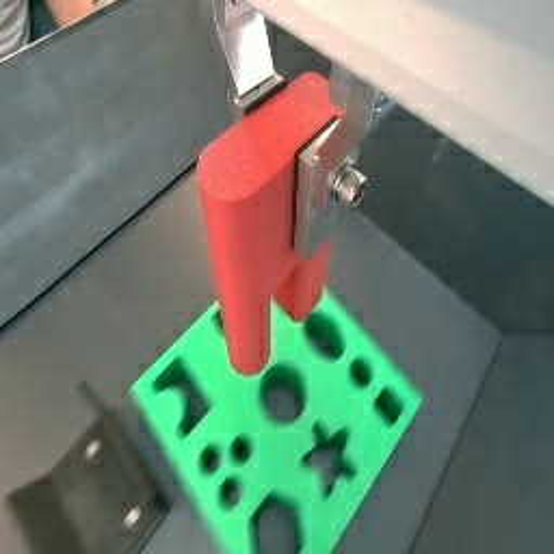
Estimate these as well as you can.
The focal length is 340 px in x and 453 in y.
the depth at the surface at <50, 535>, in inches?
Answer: 13.1 inches
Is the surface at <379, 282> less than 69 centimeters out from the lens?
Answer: Yes
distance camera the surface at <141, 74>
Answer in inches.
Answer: 20.7 inches
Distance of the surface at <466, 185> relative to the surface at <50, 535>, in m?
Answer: 0.556 meters
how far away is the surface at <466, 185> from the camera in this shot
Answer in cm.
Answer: 42.9 centimeters
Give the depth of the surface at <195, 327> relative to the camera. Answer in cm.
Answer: 40.2 centimeters
